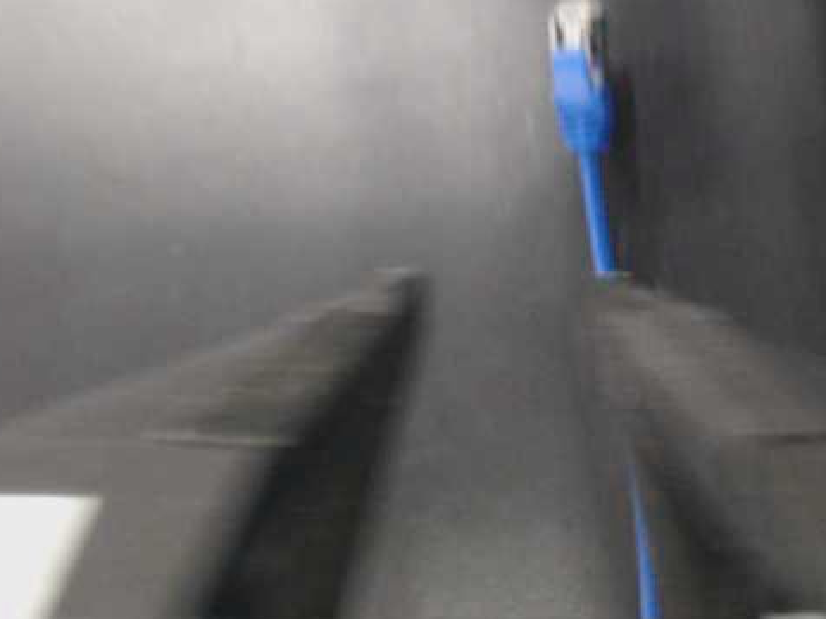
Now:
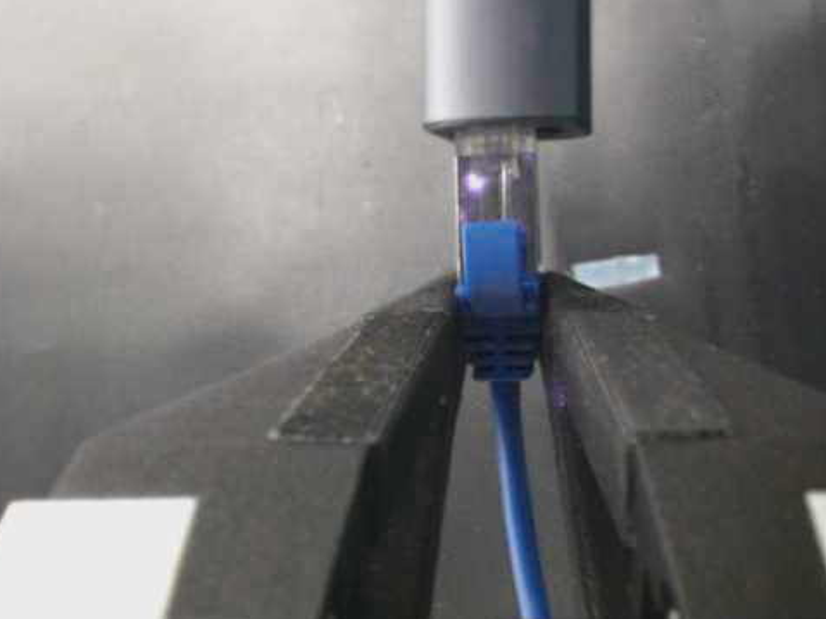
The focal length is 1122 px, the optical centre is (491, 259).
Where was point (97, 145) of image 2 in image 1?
out of view
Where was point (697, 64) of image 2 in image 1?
out of view
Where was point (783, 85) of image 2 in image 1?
out of view
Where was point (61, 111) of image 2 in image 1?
out of view
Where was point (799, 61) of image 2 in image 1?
out of view
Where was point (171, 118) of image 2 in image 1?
out of view
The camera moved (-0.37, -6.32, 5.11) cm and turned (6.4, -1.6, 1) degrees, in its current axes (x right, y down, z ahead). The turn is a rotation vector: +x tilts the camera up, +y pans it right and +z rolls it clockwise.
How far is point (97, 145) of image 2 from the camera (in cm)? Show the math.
Match in image 1: out of view, so can't triangulate
Depth ≈ 27.7 cm
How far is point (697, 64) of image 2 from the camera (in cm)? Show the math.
Match in image 1: out of view, so can't triangulate
Depth ≈ 25.0 cm
